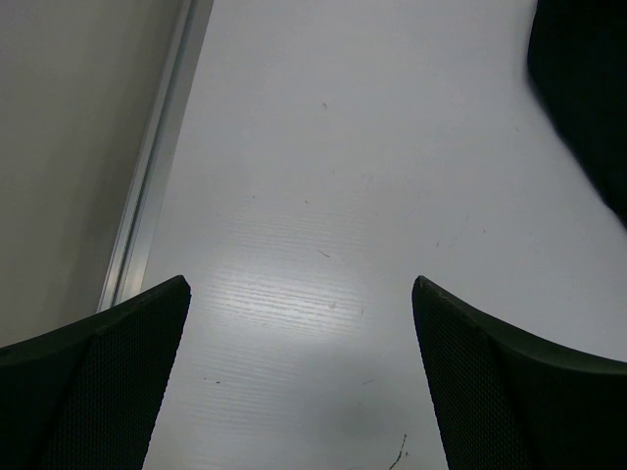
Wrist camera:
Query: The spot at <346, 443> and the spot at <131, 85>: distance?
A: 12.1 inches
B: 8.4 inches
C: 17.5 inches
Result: C: 17.5 inches
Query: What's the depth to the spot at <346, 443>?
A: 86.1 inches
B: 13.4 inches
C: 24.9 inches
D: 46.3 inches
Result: B: 13.4 inches
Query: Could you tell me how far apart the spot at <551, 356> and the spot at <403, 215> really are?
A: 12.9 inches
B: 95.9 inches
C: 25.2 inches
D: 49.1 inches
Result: A: 12.9 inches
